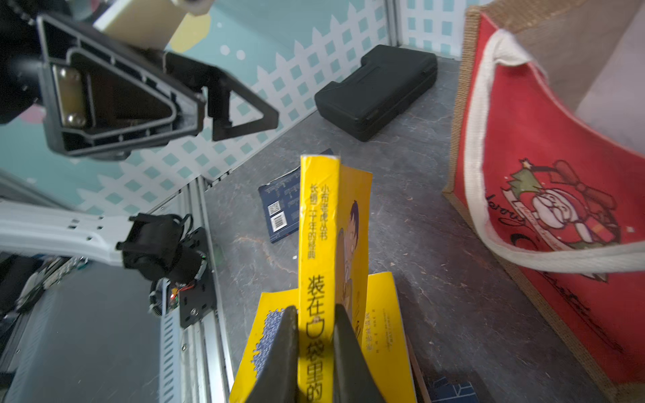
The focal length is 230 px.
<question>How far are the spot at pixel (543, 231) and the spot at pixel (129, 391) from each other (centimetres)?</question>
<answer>61.6 cm</answer>
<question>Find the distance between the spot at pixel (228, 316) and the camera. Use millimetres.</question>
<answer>389 mm</answer>
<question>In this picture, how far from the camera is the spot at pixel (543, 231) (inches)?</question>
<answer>8.6 in</answer>
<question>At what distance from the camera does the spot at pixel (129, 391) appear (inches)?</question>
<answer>14.8 in</answer>
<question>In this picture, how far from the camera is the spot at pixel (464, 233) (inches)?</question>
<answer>12.8 in</answer>
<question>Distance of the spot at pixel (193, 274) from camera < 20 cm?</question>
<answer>no</answer>
